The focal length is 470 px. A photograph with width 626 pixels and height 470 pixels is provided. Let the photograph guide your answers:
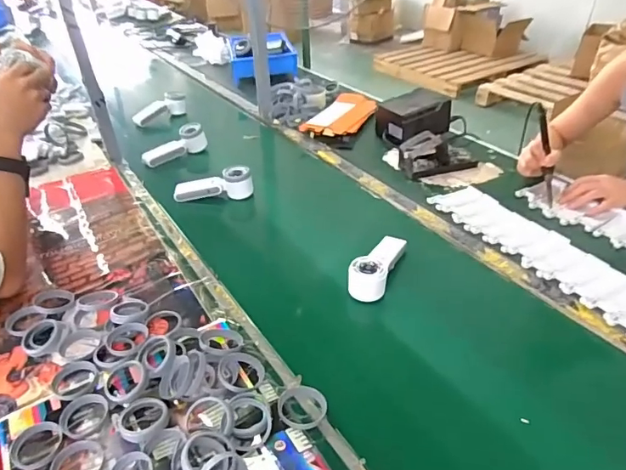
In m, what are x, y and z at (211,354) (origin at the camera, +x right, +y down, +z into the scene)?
(-0.136, 0.163, 0.613)

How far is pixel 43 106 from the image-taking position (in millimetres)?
769

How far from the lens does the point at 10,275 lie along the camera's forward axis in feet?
2.41

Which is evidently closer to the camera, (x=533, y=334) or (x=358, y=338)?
(x=533, y=334)

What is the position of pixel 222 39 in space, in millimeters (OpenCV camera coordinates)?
(-356, -736, 1930)

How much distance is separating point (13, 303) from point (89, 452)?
34.8 cm

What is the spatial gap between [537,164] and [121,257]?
80.1 centimetres

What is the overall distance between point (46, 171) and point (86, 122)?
0.863ft

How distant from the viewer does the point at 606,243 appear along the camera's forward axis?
32.88 inches

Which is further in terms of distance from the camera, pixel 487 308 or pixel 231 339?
pixel 487 308

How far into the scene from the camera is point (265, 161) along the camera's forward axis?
4.681 ft

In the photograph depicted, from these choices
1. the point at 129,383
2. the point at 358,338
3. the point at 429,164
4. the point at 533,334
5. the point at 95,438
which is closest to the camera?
the point at 95,438

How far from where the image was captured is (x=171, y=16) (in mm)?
2538

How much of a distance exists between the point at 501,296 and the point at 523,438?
225 mm

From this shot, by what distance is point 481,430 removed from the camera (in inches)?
25.19

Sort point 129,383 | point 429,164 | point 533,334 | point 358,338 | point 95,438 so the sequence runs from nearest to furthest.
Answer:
point 95,438
point 129,383
point 533,334
point 358,338
point 429,164

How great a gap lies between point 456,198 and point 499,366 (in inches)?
15.07

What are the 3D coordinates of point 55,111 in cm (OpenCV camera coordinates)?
(-71.8, -33.3, 134.3)

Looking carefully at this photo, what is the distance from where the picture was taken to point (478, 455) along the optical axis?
0.63 metres

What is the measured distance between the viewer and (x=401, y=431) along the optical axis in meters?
0.70

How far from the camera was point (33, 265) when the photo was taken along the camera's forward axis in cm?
84.2

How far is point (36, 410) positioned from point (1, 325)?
0.633 feet
